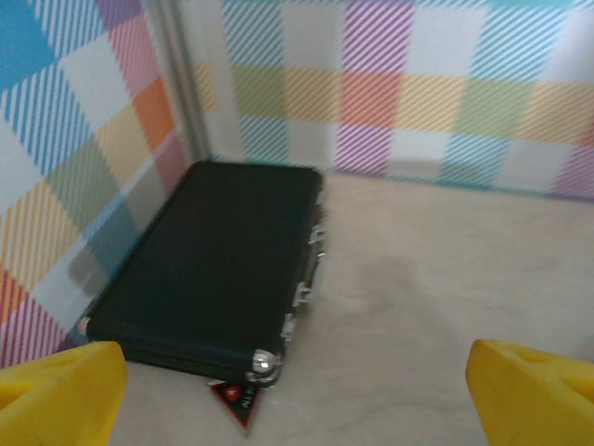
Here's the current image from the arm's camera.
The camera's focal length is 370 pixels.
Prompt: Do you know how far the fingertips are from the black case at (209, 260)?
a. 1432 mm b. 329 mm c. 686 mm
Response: b

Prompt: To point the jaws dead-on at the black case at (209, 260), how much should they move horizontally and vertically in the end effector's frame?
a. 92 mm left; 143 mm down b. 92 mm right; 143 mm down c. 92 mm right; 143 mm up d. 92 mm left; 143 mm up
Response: a

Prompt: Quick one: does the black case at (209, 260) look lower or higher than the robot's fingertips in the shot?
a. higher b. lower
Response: a

